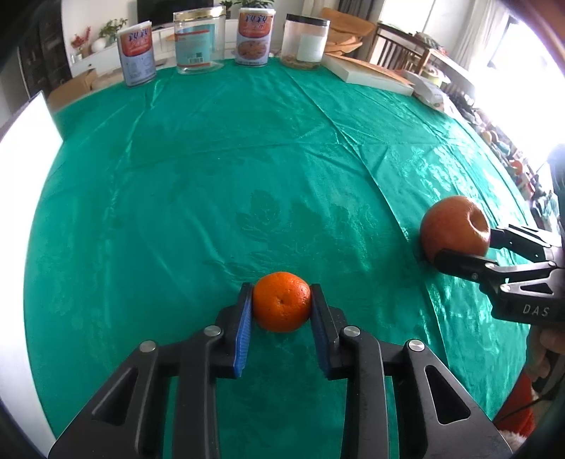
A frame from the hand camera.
- How far into the scene is the surface at 228,119, counting from the camera?
A) 8.4 in
B) 4.8 in
- A)
- Depth estimate for the surface at 300,392, please.
A) 4.1 in
B) 2.5 in
- A)
- Estimate depth: the surface at 367,151.
A) 16.2 in
B) 8.6 in
- B)
- Which is farther away in this picture, the surface at 295,364 or the surface at 349,81?
A) the surface at 349,81
B) the surface at 295,364
- A)
- closer to camera: the surface at 408,171 or the surface at 105,169?
A) the surface at 408,171
B) the surface at 105,169
- B)
- How far is the surface at 300,392 from the surface at 408,171?
A) 9.7 in
B) 5.2 in
C) 17.9 in
D) 33.1 in
- A)
